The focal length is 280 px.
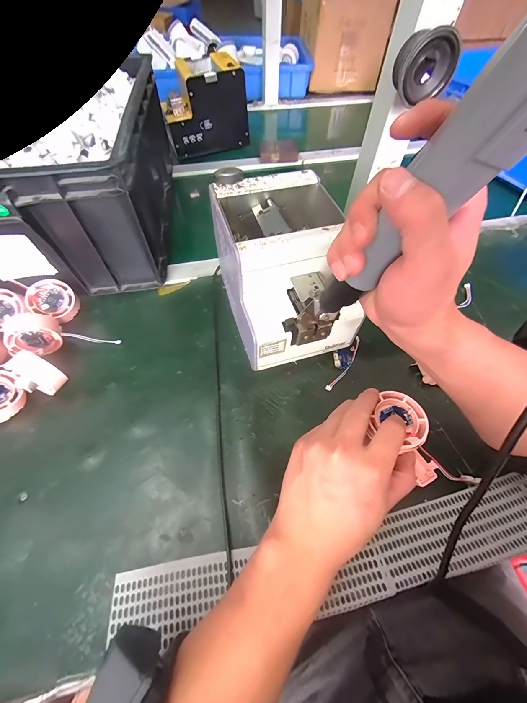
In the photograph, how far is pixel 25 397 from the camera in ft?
1.031

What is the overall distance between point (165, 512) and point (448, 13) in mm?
525

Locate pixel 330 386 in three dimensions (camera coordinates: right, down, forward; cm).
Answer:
(7.9, 4.1, 33.0)

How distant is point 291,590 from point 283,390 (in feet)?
0.599

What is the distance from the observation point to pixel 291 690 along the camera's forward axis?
32.2cm

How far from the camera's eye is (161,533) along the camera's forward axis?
25.2 centimetres

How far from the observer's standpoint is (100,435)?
0.985 ft

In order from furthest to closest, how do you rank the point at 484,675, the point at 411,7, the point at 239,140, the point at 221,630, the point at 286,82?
the point at 286,82, the point at 239,140, the point at 484,675, the point at 411,7, the point at 221,630

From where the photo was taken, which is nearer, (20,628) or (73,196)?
(20,628)

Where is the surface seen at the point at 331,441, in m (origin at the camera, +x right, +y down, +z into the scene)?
(0.051, 0.068, 0.212)

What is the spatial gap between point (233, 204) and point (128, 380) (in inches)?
9.51

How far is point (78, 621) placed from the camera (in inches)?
8.65

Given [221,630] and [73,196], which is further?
[73,196]

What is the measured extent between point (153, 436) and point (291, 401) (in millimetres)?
155

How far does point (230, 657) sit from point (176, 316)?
34.6 cm

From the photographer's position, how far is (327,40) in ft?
2.645

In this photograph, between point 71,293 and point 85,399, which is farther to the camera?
point 71,293

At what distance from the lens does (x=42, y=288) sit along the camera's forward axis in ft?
1.214

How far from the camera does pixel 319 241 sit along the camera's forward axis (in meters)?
0.264

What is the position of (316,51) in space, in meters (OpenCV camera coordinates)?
(0.157, -0.889, 0.829)

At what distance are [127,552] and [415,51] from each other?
50.5 cm

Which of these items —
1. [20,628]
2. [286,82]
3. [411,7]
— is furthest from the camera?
[286,82]

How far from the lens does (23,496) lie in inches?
10.60
